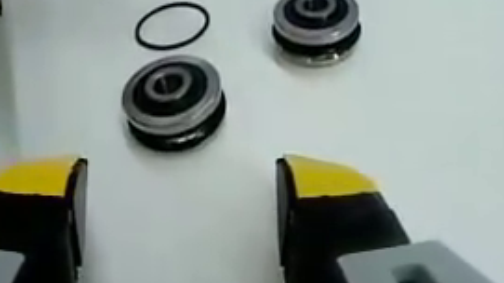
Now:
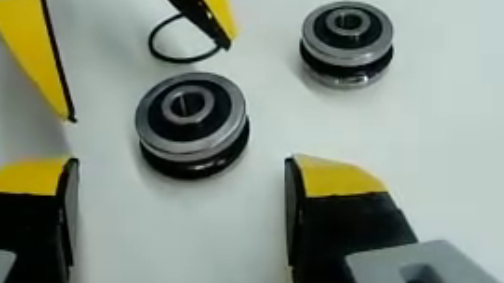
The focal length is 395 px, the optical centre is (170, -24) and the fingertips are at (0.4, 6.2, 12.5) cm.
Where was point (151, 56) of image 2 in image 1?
[137, 44]
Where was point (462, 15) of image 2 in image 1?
out of view
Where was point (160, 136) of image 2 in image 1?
[144, 113]
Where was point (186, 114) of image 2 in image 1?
[167, 92]
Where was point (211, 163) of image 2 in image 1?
[190, 136]
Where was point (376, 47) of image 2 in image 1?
[343, 26]
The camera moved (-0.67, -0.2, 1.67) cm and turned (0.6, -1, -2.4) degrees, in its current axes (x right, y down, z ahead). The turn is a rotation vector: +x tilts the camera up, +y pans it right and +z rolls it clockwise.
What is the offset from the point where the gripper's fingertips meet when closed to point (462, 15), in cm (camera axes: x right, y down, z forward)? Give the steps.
In image 1: out of view, so can't triangulate
Depth by eye ≈ 16.9 cm
Right of the camera ≈ 15.6 cm
Down from the camera ≈ 2.1 cm
Offset = (right, down, depth) - fingertips = (15.6, 2.1, 16.9) - (0.4, 6.2, 12.5) = (15.2, -4.1, 4.4) cm
Between the fingers? no
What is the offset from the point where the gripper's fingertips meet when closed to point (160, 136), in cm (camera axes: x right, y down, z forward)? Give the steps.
In image 1: (144, 113)
Lens distortion: too large to triangulate
Depth by eye ≈ 13.2 cm
Right of the camera ≈ -0.3 cm
Down from the camera ≈ 5.7 cm
Offset = (right, down, depth) - fingertips = (-0.3, 5.7, 13.2) - (0.4, 6.2, 12.5) = (-0.7, -0.5, 0.7) cm
Between the fingers? maybe
